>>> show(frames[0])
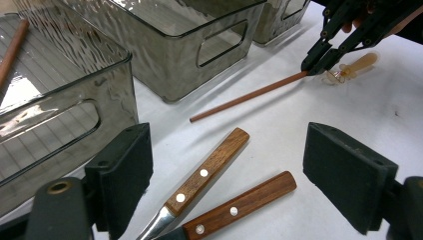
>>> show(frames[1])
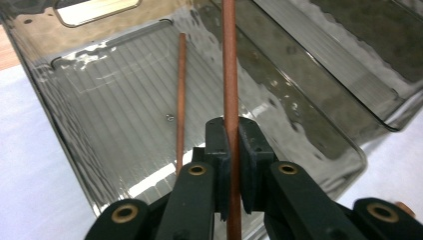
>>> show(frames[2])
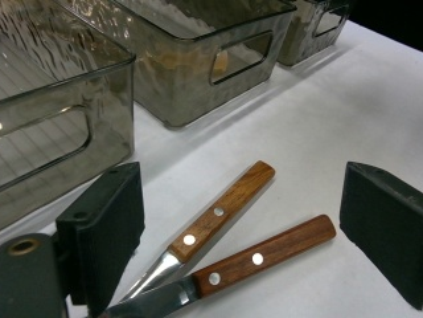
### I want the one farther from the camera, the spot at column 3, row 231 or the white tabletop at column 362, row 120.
white tabletop at column 362, row 120

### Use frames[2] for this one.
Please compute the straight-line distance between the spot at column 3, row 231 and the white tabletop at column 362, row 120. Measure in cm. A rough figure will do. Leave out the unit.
31

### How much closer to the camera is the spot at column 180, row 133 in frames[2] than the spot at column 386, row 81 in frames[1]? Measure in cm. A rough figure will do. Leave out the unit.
4

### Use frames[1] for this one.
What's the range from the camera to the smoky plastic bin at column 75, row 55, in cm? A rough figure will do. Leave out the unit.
24

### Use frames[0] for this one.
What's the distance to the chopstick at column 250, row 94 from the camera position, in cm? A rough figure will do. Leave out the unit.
24

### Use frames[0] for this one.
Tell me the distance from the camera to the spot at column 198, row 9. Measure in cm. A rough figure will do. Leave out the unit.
32

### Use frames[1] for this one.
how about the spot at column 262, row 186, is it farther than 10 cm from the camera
No.

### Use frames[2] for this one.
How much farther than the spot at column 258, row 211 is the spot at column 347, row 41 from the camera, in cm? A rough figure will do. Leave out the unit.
25

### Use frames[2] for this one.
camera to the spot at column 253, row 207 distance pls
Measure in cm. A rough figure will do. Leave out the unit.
20

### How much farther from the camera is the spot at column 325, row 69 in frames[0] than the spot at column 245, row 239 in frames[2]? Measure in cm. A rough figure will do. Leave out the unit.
8

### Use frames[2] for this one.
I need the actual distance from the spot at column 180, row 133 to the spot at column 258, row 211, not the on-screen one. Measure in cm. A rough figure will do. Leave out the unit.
9

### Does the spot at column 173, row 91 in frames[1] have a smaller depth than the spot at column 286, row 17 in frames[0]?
Yes.

